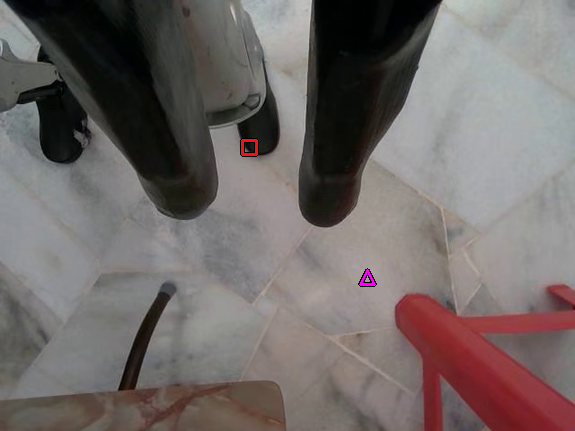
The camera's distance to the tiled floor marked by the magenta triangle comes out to 26.2 inches.
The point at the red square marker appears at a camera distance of 24.6 inches.
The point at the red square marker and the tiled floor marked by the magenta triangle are 12.4 inches apart.
